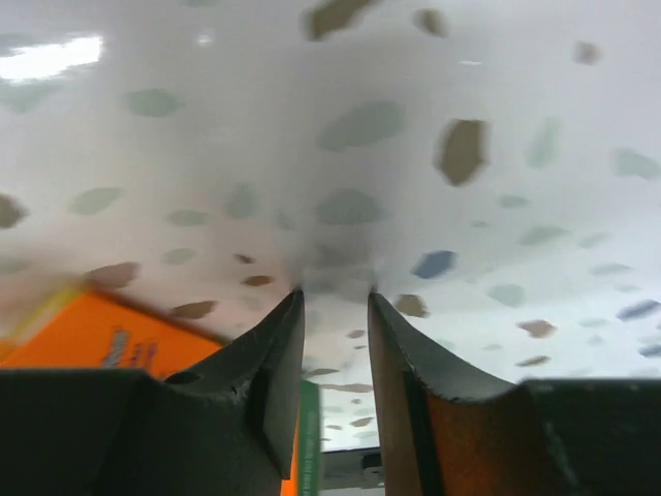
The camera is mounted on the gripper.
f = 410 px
The spot at <242, 251> is less than 20 cm from camera, true?
=> Yes
State how much farther from the camera the spot at <357, 130> is than the spot at <138, 441>.
=> About 5.9 cm
Estimate how far from the lens the spot at <225, 319> is.
=> About 15.9 cm
